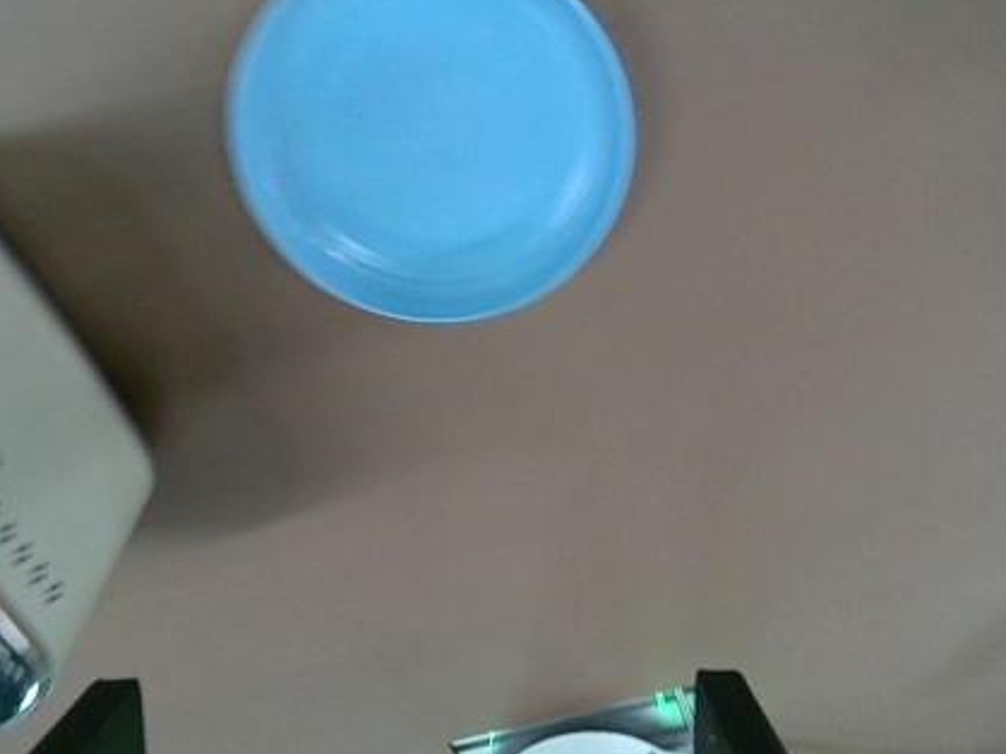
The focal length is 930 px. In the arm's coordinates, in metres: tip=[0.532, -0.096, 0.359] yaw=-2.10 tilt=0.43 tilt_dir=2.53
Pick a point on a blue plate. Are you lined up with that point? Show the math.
Blue plate: pixel (433, 104)
Going straight down, the gripper lands at: (484, 120)
Gap right in the image ~ -0.026 m
Gap up in the image ~ 0.008 m
Image right, in the arm's axes = (cos(yaw), sin(yaw)) = (cos(-2.10), sin(-2.10)) = (-0.505, -0.863)
Image up, in the arm's axes = (-sin(yaw), cos(yaw)) = (0.863, -0.505)
Move = gap right * image right + gap up * image up = -0.026 * (-0.505, -0.863) + 0.008 * (0.863, -0.505) = (0.020, 0.018) m
New position = tip + move = (0.532, -0.096) + (0.020, 0.018) = (0.552, -0.078) m
Length of the move = sqrt(0.020**2 + 0.018**2) = 0.027 m
Lined up (within 0.02 m)? 0.027 >= 0.02, so no
